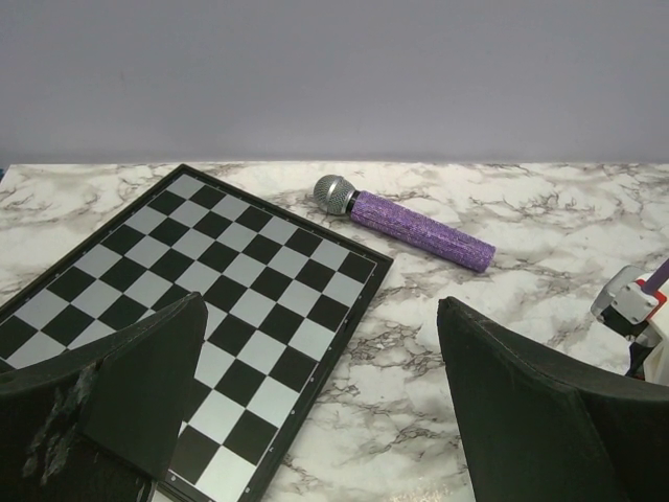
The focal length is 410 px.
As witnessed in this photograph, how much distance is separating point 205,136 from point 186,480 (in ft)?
1.415

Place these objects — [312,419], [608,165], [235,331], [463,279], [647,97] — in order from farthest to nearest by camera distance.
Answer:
[608,165] > [647,97] > [463,279] > [235,331] > [312,419]

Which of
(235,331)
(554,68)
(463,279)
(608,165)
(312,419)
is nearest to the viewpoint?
(312,419)

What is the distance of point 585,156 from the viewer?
0.691 m

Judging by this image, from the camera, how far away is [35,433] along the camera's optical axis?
0.067 metres

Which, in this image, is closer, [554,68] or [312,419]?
[312,419]

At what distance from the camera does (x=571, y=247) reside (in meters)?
0.564

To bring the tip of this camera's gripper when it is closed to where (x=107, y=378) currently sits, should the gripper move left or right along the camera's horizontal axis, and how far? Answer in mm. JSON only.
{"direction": "left", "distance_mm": 44}

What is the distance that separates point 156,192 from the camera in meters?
0.523

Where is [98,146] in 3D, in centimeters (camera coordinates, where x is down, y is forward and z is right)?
(-15.1, 56.3, -33.1)

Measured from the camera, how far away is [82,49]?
464mm

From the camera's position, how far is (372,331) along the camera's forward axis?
17.79 inches

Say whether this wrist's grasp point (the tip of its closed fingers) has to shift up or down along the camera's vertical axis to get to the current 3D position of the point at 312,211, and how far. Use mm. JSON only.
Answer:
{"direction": "up", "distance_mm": 79}

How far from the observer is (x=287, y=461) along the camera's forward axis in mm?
362

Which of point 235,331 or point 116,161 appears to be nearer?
point 235,331

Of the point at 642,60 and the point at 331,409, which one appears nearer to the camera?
the point at 331,409

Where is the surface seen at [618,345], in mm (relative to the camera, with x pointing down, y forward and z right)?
(104, 471, 327)

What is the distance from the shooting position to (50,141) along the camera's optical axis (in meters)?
0.548

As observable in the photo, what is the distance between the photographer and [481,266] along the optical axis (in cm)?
49.9

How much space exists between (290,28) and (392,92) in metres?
0.159

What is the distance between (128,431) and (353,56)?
1.677 ft

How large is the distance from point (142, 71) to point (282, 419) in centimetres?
43.4

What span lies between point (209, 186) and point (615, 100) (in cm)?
61.0

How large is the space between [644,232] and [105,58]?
0.763 m

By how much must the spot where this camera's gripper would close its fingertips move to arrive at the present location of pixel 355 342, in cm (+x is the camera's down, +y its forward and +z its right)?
(7.4, 29.3, 2.6)

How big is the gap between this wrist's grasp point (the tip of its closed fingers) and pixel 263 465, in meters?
0.252

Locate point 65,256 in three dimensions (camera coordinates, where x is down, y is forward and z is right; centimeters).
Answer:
(0.1, 44.9, -30.1)
